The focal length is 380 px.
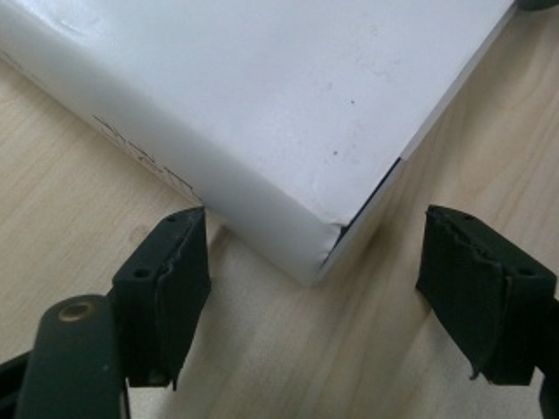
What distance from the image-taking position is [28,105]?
0.431 feet

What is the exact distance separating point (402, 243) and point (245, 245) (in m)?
0.046

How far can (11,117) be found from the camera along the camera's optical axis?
0.129 meters

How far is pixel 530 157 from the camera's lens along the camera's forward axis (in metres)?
0.124

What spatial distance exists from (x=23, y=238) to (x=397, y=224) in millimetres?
112

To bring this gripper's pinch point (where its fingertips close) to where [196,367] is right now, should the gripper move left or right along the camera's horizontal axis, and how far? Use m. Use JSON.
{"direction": "left", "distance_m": 0.031}

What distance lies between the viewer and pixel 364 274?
10.8 centimetres

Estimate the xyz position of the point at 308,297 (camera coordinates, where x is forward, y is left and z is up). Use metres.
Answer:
(0.106, -0.008, -0.025)

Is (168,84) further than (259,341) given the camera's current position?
No

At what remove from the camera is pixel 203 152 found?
2.85 inches

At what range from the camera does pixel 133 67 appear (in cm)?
7.6

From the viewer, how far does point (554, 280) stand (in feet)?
0.202

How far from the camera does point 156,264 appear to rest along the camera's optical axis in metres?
0.069

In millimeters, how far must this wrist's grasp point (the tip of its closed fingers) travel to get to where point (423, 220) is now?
34

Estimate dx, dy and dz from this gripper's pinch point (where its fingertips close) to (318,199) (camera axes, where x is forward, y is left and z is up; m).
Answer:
(-0.039, 0.002, 0.009)

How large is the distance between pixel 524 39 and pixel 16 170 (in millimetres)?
189

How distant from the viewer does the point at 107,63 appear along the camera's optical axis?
0.077 m

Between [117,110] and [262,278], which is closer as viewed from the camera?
[117,110]

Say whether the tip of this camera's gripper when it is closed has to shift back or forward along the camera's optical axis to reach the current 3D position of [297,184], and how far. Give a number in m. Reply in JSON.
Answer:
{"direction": "back", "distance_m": 0.038}

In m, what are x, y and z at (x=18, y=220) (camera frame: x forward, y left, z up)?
(0.114, 0.079, -0.003)

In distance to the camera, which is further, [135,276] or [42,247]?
[42,247]

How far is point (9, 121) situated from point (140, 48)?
8.2 cm

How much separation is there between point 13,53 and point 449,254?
12.2cm

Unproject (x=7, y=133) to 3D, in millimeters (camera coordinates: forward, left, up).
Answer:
(127, 91, 26)
